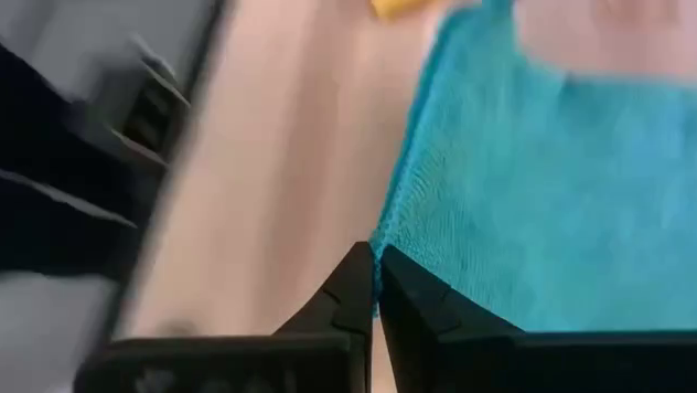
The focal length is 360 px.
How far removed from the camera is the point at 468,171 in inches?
6.60

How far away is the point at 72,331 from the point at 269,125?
6.34 inches

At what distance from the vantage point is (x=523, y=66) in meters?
0.190

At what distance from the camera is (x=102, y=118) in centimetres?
17.4

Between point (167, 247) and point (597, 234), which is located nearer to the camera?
point (597, 234)

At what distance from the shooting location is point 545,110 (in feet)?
0.609

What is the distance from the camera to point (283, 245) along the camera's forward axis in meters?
0.193

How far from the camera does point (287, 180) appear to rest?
0.672ft

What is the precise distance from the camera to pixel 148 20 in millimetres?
270

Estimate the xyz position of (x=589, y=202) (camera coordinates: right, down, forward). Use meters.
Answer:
(0.114, 0.003, 0.169)

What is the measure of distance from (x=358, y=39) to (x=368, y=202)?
0.108 metres

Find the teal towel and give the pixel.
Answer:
(385, 233)

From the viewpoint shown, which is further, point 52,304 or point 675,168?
point 52,304

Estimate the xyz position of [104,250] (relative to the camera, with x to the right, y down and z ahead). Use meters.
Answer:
(-0.144, 0.032, 0.211)

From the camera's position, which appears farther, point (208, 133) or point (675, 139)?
point (208, 133)

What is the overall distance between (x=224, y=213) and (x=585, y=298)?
0.609 feet

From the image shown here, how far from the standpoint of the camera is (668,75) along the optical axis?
7.10 inches

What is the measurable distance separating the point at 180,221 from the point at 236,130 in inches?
2.51
